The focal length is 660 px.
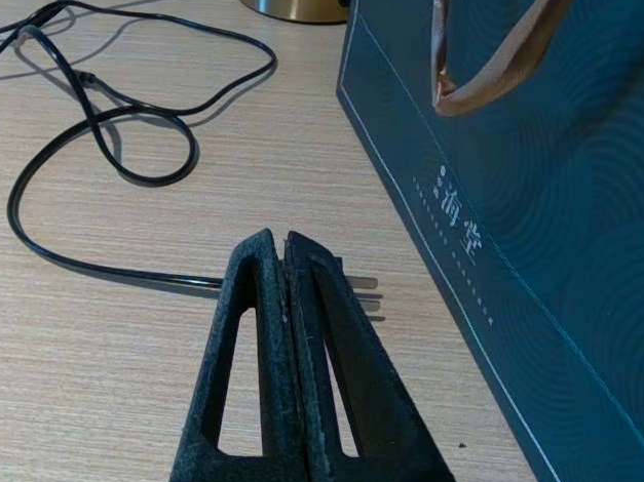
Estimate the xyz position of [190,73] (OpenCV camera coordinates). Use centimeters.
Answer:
(-8.0, -10.1, 39.7)

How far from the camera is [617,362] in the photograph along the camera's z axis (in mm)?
190

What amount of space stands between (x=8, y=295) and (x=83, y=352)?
0.152 ft

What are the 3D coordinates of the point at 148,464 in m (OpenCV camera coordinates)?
(-0.059, 0.076, 0.217)

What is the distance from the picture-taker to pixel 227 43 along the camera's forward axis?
42.4cm

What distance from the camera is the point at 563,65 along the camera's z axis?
202mm

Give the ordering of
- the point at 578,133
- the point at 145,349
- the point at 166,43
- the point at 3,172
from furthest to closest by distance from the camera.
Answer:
the point at 166,43
the point at 3,172
the point at 145,349
the point at 578,133

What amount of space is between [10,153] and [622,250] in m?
0.285

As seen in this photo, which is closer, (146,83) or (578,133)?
(578,133)

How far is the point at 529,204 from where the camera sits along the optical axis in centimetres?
22.4

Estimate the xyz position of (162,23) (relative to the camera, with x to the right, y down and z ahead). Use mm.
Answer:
(-106, -144, 435)

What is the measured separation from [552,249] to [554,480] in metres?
0.076

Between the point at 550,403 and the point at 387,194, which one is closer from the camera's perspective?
the point at 550,403

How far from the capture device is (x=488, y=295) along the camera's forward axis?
0.253 m

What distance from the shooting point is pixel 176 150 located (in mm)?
345

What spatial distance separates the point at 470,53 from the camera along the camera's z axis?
244 mm

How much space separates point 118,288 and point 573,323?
0.173 metres

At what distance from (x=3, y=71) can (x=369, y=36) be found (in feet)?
0.725

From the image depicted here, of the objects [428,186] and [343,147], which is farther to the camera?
[343,147]

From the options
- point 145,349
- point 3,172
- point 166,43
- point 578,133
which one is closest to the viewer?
point 578,133

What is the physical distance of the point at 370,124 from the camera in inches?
13.64

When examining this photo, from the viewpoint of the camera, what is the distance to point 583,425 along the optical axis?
0.207 meters

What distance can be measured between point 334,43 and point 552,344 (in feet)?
0.898
